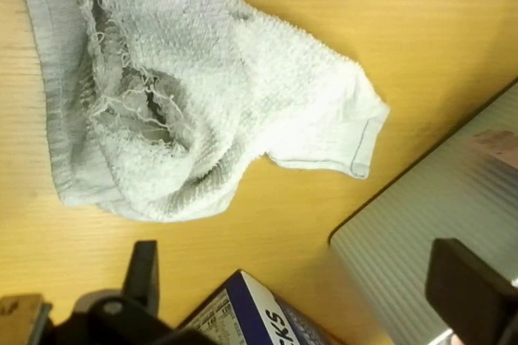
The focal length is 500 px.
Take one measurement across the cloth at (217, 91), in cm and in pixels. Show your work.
True size ≈ 25.0 cm
Edge pixels: (45, 91), (374, 91)
Apparent size = 374 - 45 = 329 px
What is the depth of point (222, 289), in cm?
48.9
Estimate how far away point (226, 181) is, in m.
0.351
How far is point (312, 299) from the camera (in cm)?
52.3
